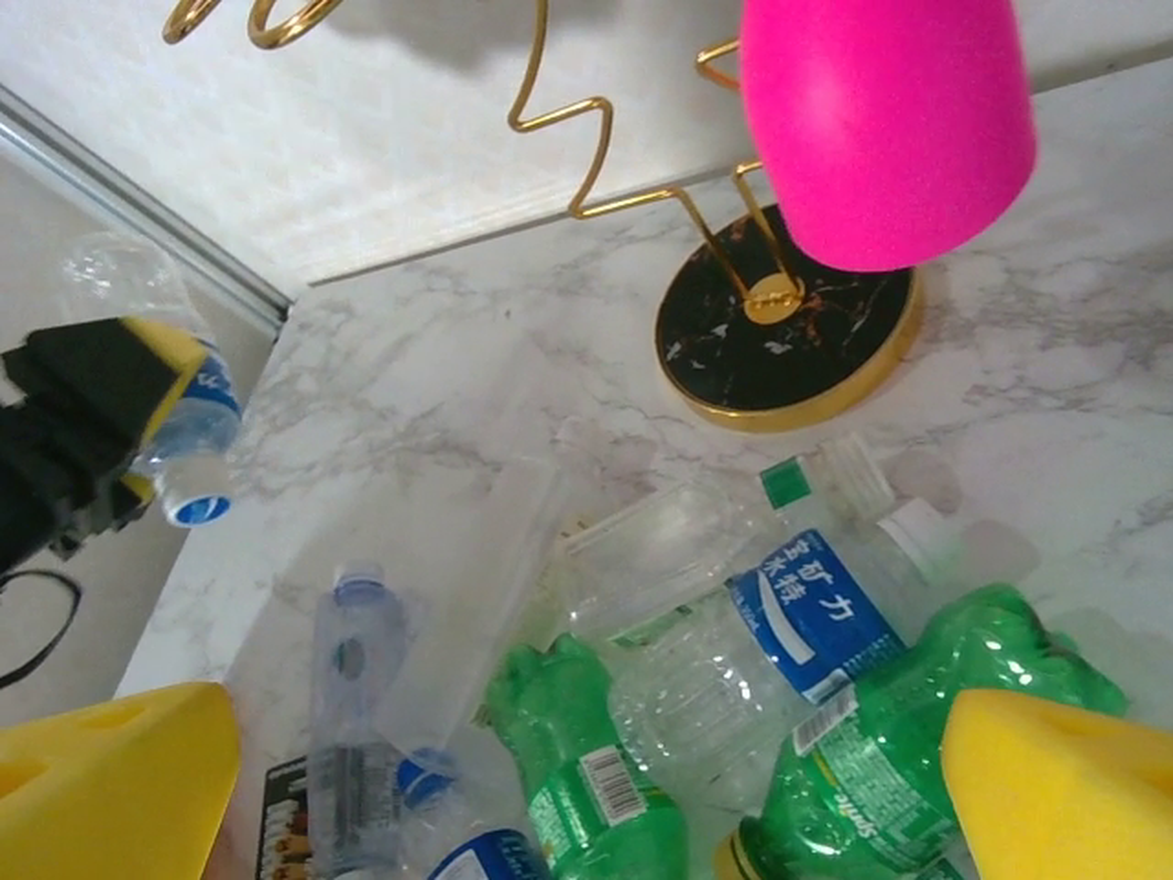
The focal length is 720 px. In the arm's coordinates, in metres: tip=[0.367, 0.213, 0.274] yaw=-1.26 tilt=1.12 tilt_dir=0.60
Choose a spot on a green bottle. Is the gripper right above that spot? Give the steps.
Green bottle: at (856, 802)
Where the gripper would land: (912, 858)
Gap right in the image ≈ -0.013 m
Gap up in the image ≈ 0.017 m
Image right, in the arm's axes = (cos(yaw), sin(yaw)) = (cos(-1.26), sin(-1.26)) = (0.306, -0.952)
Image up, in the arm's axes = (-sin(yaw), cos(yaw)) = (0.952, 0.306)
Move = gap right · image right + gap up · image up = -0.013 · (0.306, -0.952) + 0.017 · (0.952, 0.306) = (0.012, 0.018) m
Goal = tip + move = (0.367, 0.213) + (0.012, 0.018) = (0.379, 0.231) m
Distance to move = √(0.012² + 0.018²) = 0.022 m
Lined up (within 0.02 m)? 0.022 ≥ 0.02, so no
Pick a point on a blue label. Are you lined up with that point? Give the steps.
Blue label: at (816, 624)
Where the gripper would land: (912, 858)
Gap right in the image ≈ -0.014 m
Gap up in the image ≈ 0.079 m
Image right, in the arm's axes = (cos(yaw), sin(yaw)) = (cos(-1.26), sin(-1.26)) = (0.306, -0.952)
Image up, in the arm's axes = (-sin(yaw), cos(yaw)) = (0.952, 0.306)
Move = gap right · image right + gap up · image up = -0.014 · (0.306, -0.952) + 0.079 · (0.952, 0.306) = (0.071, 0.038) m
Goal = tip + move = (0.367, 0.213) + (0.071, 0.038) = (0.438, 0.251) m
Distance to move = √(0.071² + 0.038²) = 0.081 m
Lined up (within 0.02 m)? 0.081 ≥ 0.02, so no
